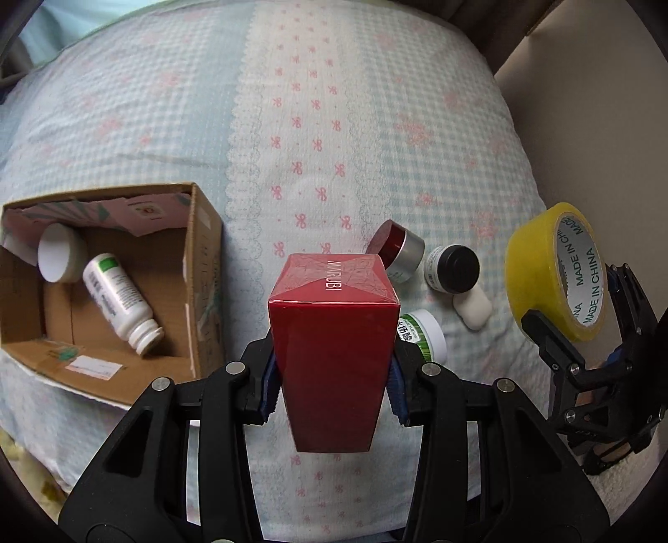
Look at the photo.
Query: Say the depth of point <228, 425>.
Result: About 53 millimetres.
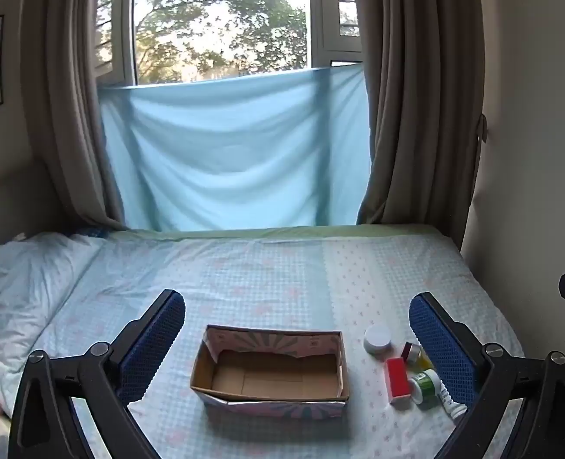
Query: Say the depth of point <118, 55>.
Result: About 895 millimetres.
